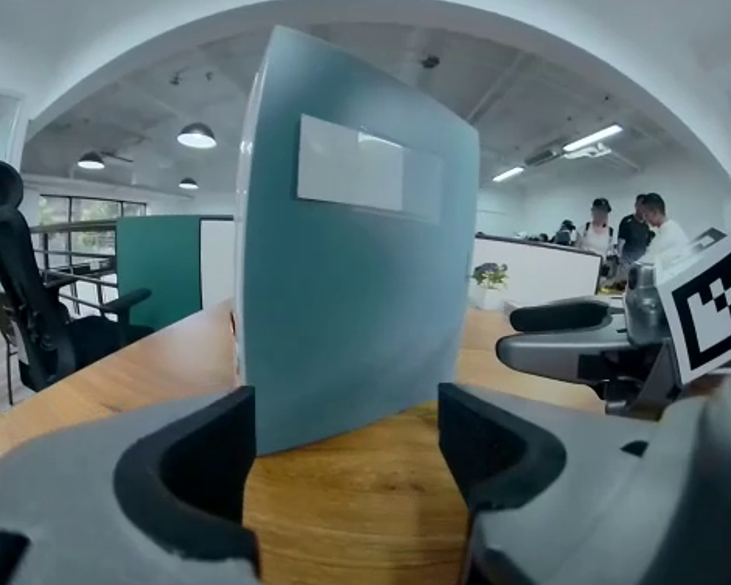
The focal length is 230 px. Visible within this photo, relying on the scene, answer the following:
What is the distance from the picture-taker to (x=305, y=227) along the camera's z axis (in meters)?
0.137

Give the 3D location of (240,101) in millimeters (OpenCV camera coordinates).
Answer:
(-2134, -3289, 2967)

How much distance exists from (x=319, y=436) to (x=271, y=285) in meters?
0.137

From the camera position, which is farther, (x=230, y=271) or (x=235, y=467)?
(x=230, y=271)

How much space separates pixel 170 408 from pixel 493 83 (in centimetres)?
432.8

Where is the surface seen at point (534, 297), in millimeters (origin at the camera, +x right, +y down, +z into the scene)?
(701, 33, 873)

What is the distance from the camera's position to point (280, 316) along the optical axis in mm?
141

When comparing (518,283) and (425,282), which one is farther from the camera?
(518,283)

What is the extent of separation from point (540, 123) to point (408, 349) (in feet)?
16.752

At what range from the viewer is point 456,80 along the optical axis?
2.558 m

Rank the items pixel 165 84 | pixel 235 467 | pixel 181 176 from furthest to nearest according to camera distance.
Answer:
pixel 181 176 → pixel 165 84 → pixel 235 467

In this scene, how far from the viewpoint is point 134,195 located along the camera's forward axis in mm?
3800

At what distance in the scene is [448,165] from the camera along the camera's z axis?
0.203 meters

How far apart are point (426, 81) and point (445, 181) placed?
13.334 ft

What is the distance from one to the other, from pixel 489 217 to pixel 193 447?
6496 millimetres

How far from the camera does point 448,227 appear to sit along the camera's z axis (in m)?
0.218

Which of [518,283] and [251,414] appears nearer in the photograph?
[251,414]

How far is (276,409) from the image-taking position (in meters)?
0.154

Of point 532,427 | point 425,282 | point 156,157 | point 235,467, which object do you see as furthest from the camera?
point 156,157

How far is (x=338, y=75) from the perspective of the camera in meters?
0.121

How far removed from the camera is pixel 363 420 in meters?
0.207

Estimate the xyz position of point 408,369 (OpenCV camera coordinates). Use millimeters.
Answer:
(42, 76, 225)

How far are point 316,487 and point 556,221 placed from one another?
6.258 m
